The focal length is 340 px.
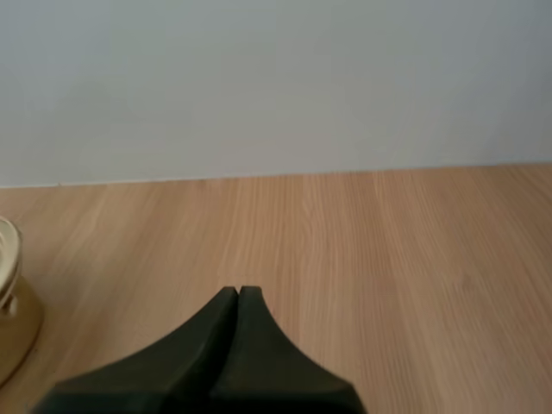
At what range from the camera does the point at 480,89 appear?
1.097 feet

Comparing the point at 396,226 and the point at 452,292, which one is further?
the point at 396,226

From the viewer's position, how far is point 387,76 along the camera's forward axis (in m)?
0.332

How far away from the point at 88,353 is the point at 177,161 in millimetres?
235

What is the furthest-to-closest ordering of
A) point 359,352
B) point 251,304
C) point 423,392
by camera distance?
point 359,352, point 423,392, point 251,304

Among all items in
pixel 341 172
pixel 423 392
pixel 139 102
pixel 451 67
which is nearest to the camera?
pixel 423 392

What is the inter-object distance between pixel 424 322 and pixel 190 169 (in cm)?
31.6

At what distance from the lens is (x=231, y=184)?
0.422m

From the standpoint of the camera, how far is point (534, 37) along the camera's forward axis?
30.0 cm

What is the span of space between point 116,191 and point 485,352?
43.2 centimetres

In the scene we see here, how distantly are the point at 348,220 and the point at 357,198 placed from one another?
0.116 feet

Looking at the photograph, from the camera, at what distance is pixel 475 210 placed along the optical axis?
343 mm

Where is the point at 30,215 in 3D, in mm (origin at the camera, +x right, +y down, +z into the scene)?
(-315, 6, 421)

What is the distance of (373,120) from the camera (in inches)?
14.38

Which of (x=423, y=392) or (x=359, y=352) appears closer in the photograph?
(x=423, y=392)

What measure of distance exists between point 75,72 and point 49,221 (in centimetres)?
18.2

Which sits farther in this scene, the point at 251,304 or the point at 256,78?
the point at 256,78

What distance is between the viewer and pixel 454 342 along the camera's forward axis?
248 millimetres

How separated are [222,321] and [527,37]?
1.218 ft

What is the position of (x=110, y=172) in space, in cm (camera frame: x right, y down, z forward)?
(-22.2, -5.1, 44.1)

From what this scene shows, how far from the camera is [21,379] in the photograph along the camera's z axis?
0.264 meters

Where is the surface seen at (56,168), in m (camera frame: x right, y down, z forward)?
(-0.296, -0.056, 0.443)

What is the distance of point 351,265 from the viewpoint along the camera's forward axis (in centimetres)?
31.1
